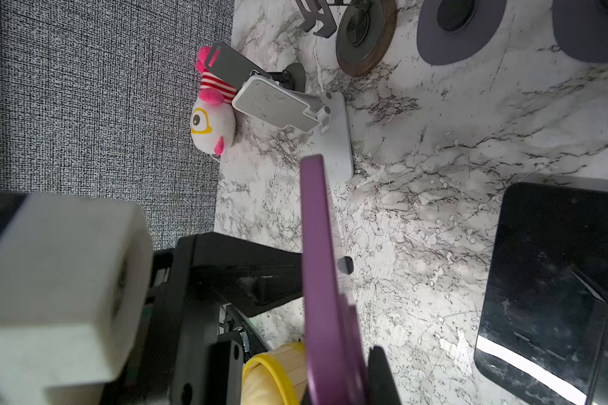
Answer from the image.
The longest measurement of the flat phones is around 146mm.
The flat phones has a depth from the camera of 191mm.
